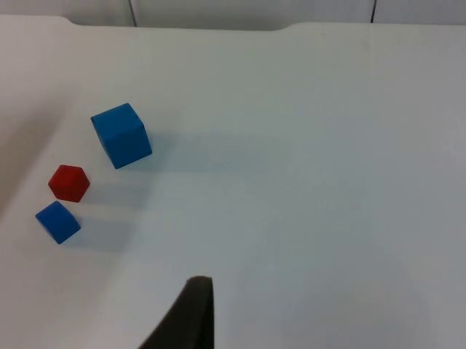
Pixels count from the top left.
Q1. If the image is revealed gradually from the bottom up, which of the red block near column 68, row 183 or the blue cube near column 120, row 130 appears last? Answer in JSON.
A1. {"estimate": "the blue cube"}

Q2. Turn this picture through a half turn: is the blue cube near column 120, row 130 then on the right or left of it? Answer in JSON.
A2. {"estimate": "right"}

